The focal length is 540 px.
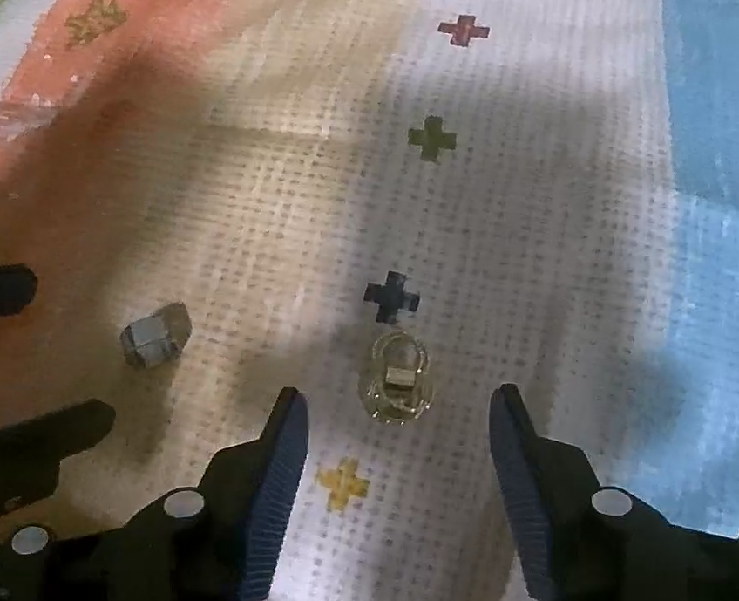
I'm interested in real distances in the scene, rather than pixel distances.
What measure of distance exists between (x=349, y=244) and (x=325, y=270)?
11 mm

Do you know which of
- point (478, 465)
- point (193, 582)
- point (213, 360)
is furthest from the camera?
point (213, 360)

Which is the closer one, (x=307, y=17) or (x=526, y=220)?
(x=526, y=220)

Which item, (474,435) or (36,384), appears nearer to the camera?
(474,435)

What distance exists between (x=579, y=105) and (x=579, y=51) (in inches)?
1.12

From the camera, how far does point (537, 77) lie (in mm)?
178

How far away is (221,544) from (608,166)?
0.157m

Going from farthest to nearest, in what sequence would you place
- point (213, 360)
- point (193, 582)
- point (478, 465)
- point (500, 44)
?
point (500, 44), point (213, 360), point (478, 465), point (193, 582)

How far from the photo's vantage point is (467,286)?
15.8cm

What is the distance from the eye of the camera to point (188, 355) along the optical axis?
16.4 cm

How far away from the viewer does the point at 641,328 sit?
5.70 inches

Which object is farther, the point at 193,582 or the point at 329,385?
the point at 329,385

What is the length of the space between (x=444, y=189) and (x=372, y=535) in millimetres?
108

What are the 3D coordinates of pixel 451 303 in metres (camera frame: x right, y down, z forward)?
(0.024, 0.001, 0.157)

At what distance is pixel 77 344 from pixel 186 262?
0.051 metres

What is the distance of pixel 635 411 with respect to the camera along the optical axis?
13.8cm

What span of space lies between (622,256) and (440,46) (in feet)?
0.343

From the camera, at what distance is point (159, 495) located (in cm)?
15.2

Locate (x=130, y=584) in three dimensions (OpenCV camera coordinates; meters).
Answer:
(-0.034, 0.040, 0.062)

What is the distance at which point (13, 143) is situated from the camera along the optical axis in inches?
7.98

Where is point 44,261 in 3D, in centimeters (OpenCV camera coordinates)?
(-12.7, -1.4, 18.2)

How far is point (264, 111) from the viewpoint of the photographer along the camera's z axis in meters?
0.190

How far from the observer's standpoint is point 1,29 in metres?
0.239
